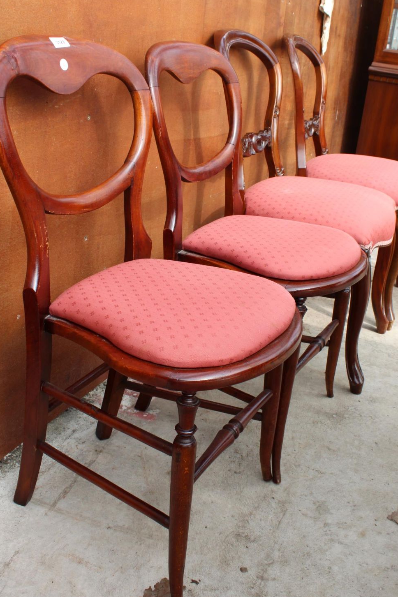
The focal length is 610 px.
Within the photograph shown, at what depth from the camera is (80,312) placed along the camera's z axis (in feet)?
3.67

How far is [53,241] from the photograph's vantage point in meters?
1.44

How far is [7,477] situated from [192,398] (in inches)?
25.1

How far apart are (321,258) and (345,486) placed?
56cm

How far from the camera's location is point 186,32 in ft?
5.56

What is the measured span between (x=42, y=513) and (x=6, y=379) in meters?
0.31

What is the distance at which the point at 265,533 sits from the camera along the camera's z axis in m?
1.35

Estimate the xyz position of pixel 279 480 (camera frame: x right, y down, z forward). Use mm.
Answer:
(195, 438, 1496)

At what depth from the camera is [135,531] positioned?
132 centimetres

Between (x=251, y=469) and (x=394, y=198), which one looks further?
(x=394, y=198)

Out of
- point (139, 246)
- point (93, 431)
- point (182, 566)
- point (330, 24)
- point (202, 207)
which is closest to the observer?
point (182, 566)

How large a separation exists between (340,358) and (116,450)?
2.87ft

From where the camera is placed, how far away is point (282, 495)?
1460mm

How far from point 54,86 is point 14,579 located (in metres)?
0.93

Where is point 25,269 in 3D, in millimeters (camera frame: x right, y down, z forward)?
(-390, -66, 1373)

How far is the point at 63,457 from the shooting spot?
4.06 feet

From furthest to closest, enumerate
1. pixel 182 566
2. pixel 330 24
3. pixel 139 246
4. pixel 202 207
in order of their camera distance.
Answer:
pixel 330 24 > pixel 202 207 > pixel 139 246 > pixel 182 566

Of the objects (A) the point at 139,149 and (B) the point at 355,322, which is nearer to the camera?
(A) the point at 139,149

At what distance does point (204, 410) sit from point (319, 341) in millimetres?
384

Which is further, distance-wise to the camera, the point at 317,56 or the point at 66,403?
the point at 317,56

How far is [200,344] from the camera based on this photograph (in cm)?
101

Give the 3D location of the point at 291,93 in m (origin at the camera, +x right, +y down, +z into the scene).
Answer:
(0.39, -0.87, 2.55)

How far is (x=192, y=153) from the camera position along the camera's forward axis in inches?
74.5
